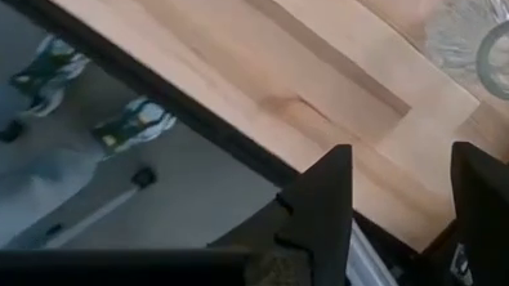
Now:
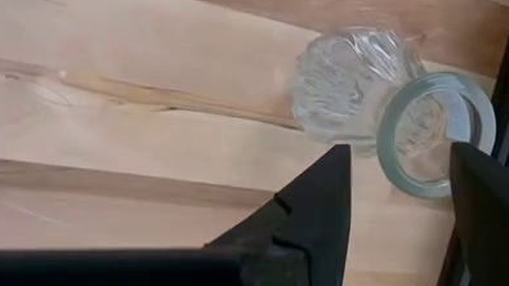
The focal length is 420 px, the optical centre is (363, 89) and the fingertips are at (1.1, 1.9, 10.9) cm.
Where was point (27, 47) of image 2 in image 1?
out of view
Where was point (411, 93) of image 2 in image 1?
[508, 28]
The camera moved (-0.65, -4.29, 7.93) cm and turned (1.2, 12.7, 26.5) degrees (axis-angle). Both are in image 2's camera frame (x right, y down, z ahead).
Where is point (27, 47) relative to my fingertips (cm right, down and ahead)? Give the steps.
Same point in image 1: out of view, so can't triangulate
Depth by eye: about 17.6 cm
Right of the camera: about -14.3 cm
Down from the camera: about -1.8 cm
From the fingertips = (right, down, depth) - fingertips = (-14.3, -1.8, 17.6) - (1.1, 1.9, 10.9) = (-15.4, -3.7, 6.7) cm
Between the fingers? no
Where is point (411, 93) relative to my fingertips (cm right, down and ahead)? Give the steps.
Same point in image 1: (508, 28)
Lens distortion: small
Corrected for the turn = (508, 28) rotated by (-1.2, -12.7, -26.5) degrees = (375, 4)
Disparity in y = 4 - 93 = -89 px
Pixels from centre = 4 - 89 = -85 px
Depth = (focal length * move down - pixels from centre * move ahead) / disparity = (420 * (-4.29) - (-85) * 7.93) / (-89) = (-1801.8 - (-674.05)) / (-89) = -1127.75 / (-89) = 12.7 cm
Right of the camera = (x - centre x) * depth / focal length = (411 - 363) * 12.7 / 420 = 1.5 cm
Down from the camera = (y - centre y) * depth / focal length = (93 - 89) * 12.7 / 420 = 0.1 cm
From the fingertips = (right, down, depth) - fingertips = (1.5, 0.1, 12.7) - (1.1, 1.9, 10.9) = (0.4, -1.8, 1.8) cm
Between the fingers? no
